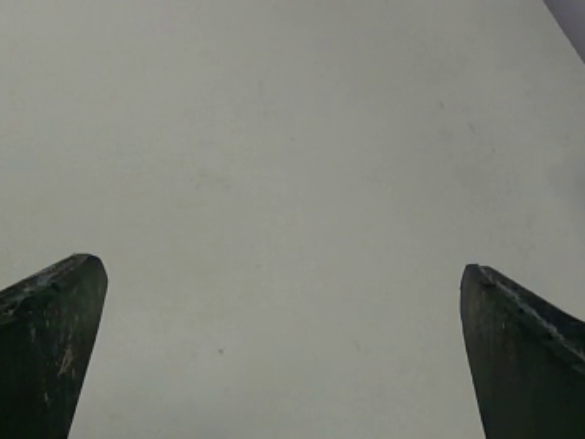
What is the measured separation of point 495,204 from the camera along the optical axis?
1.916ft

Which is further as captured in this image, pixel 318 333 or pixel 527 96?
pixel 527 96

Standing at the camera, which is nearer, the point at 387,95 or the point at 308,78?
the point at 308,78

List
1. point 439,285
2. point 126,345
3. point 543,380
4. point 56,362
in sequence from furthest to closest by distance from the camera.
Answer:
point 439,285, point 126,345, point 56,362, point 543,380

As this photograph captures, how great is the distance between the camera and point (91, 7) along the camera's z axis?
1.498 ft

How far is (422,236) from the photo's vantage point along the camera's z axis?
0.52 meters

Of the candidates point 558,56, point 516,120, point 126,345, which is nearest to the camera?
point 126,345

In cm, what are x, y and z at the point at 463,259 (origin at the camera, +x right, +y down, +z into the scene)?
(13.8, 3.2, 53.2)

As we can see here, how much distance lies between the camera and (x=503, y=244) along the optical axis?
56.6 cm

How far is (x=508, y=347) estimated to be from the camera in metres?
0.12

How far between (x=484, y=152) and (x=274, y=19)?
0.23 meters

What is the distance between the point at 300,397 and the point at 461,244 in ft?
0.68

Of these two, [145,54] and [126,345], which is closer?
[126,345]

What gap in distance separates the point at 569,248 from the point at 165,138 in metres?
0.39

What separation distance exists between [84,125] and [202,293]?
129 millimetres

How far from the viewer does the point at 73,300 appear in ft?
0.45

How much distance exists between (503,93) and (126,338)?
470mm

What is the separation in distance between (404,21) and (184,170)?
0.31 meters

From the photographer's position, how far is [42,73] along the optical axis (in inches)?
16.37

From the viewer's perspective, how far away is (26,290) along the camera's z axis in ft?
0.40

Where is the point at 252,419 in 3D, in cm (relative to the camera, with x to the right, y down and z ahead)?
(-2.3, 11.6, 38.8)

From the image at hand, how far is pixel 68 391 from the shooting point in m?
0.13

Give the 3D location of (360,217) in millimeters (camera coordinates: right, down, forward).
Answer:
(51, -1, 497)
